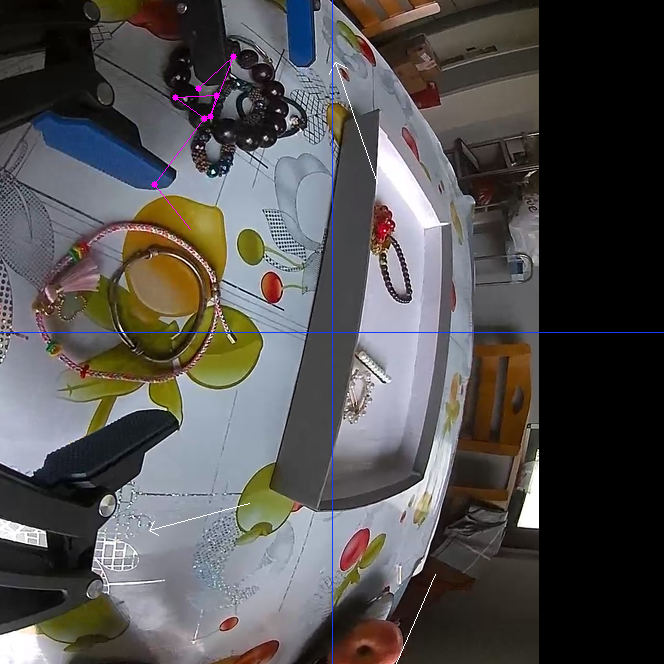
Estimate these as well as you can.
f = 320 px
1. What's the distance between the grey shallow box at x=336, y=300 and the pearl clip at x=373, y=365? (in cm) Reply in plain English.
Best guess: 8.4 cm.
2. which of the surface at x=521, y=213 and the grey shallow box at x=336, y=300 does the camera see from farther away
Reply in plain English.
The surface at x=521, y=213 is further away.
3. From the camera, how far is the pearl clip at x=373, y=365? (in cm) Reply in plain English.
Looks like 24.7 cm.
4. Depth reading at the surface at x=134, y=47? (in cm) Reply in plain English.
About 11.0 cm from the camera.
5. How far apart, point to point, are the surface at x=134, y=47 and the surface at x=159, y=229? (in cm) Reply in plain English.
I'd say 10.9 cm.
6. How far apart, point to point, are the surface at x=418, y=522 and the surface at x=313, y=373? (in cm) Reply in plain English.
Around 42.1 cm, point to point.
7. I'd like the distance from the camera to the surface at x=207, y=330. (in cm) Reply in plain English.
Roughly 15.3 cm.
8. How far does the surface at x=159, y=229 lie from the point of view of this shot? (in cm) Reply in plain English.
13.0 cm or so.
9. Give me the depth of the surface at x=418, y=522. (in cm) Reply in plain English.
Close to 41.3 cm.
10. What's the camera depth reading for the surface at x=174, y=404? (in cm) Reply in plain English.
Roughly 14.2 cm.
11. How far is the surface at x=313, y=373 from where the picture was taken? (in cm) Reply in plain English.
It's roughly 18.8 cm from the lens.
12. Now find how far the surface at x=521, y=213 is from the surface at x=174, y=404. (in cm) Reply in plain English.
About 133.5 cm apart.
